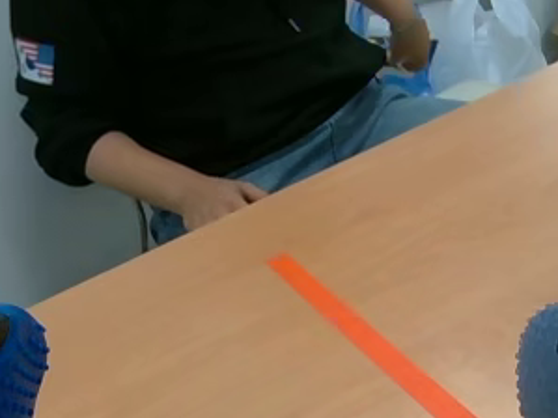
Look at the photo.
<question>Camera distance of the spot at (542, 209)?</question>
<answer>About 60.6 cm.</answer>
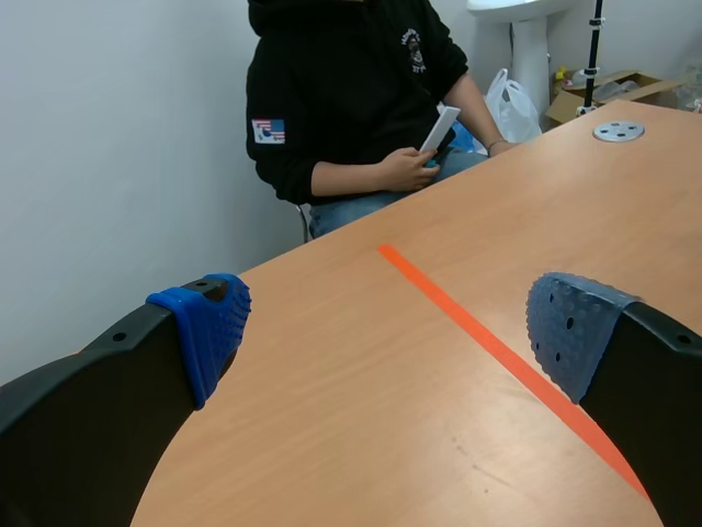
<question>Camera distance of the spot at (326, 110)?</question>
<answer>About 90.0 cm.</answer>
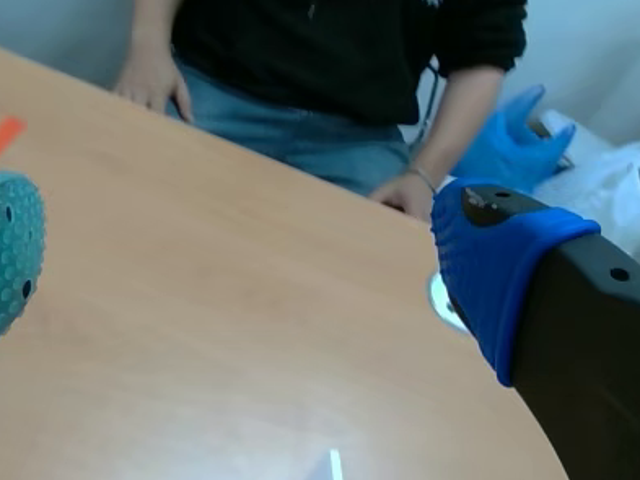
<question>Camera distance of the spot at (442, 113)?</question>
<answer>About 97.6 cm.</answer>
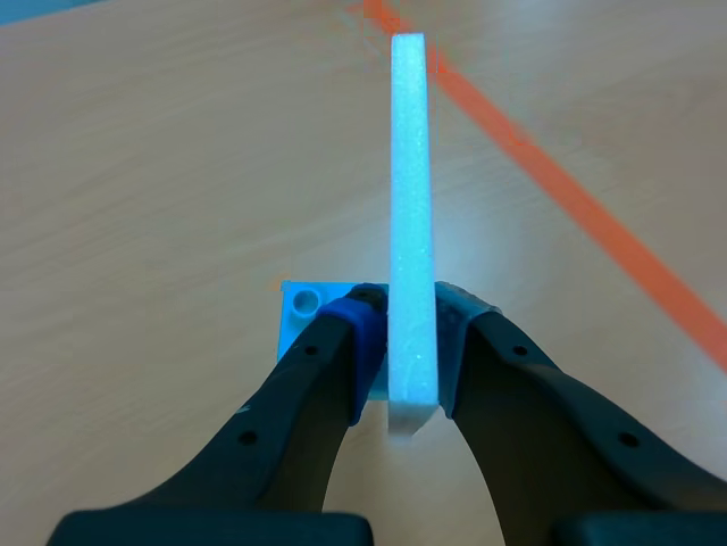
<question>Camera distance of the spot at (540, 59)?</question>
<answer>About 29.8 cm.</answer>
